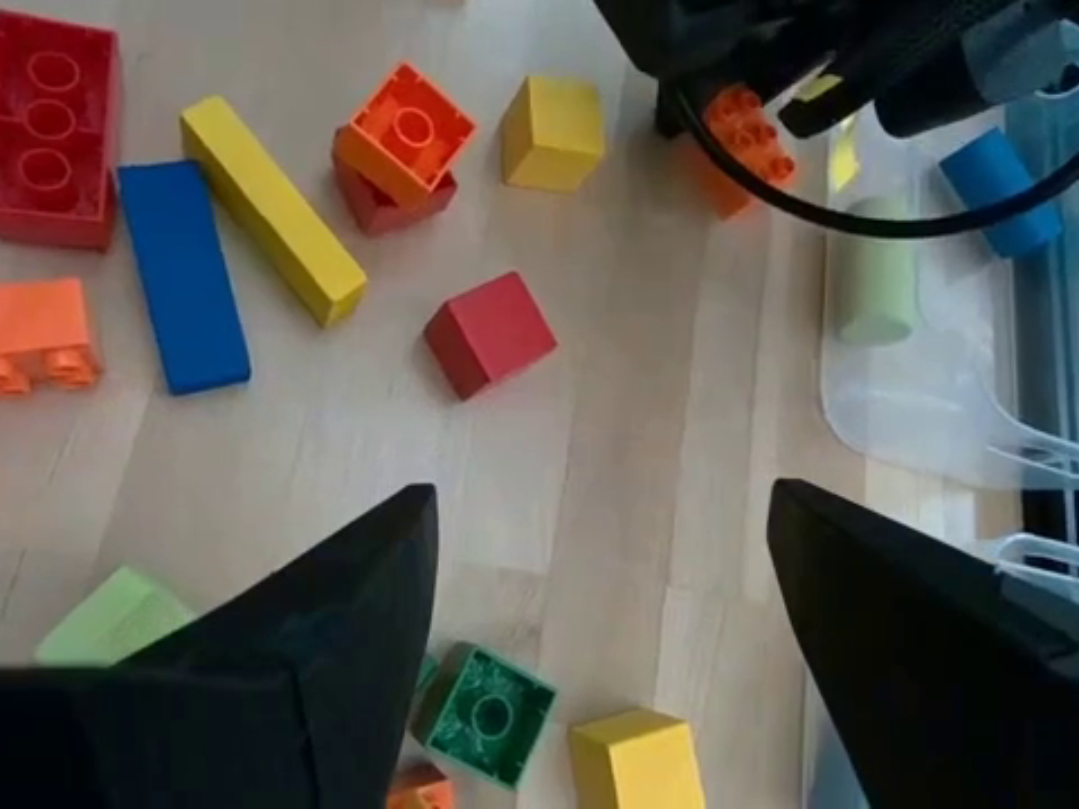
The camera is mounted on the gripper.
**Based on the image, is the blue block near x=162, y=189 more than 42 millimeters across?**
No

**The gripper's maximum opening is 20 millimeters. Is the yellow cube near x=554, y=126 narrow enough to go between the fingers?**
No

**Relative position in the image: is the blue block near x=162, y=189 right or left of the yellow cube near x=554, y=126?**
Left

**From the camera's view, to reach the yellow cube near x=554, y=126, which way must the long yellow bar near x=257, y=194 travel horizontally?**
Right

